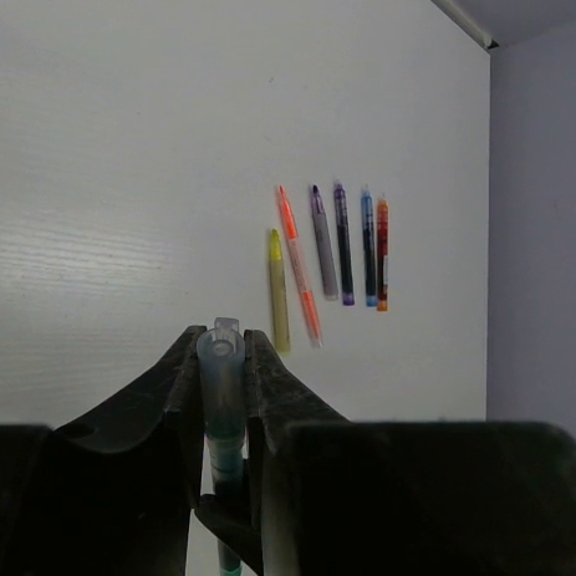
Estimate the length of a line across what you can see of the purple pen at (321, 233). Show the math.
Actual size ≈ 10.3 cm
Edges: (314, 185), (332, 298)
Size in the image = √((332 - 314)² + (298 - 185)²) = 114 px
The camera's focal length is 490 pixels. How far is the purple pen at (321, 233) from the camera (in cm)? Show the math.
Distance from the camera = focal length × actual size / size in the image = 490 × 10.3 / 114 = 44.3 cm
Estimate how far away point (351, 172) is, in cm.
47.2
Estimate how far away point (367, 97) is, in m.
0.49
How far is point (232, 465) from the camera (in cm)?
14.0
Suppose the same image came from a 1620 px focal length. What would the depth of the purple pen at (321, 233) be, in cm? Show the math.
Distance from the camera = focal length × actual size / size in the image = 1620 × 10.3 / 114 = 146.4 cm
